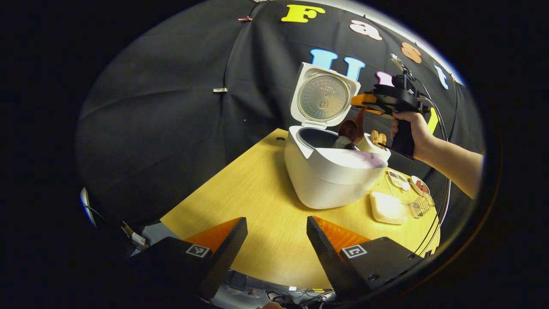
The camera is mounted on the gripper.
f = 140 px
Operator: From where this photo was taken, how far away is the surface at (342, 71) (cm)? No need to be exact. Tell me briefly.
Robot: 56 centimeters from the camera.
Operator: Given the surface at (264, 252) and the surface at (186, 186), return the one farther from the camera. Answer in a sentence.
Robot: The surface at (186, 186) is more distant.
Operator: Next: the surface at (392, 156) or the surface at (218, 192), which is closer to the camera? Tell me briefly.
Robot: Going with the surface at (218, 192).
Operator: What's the camera depth reading for the surface at (375, 237) (cm)? No need to be exact. Tell me briefly.
Robot: Roughly 25 centimeters from the viewpoint.
Operator: For this image, determine the depth of the surface at (217, 187). Use cm. No need to be exact. Answer in a sentence.
Robot: Its depth is about 36 centimeters.
Operator: For the log: distance between the surface at (218, 192) and the surface at (392, 156) (cm)? No need to be exact. Tell me briefly.
Robot: Around 97 centimeters.
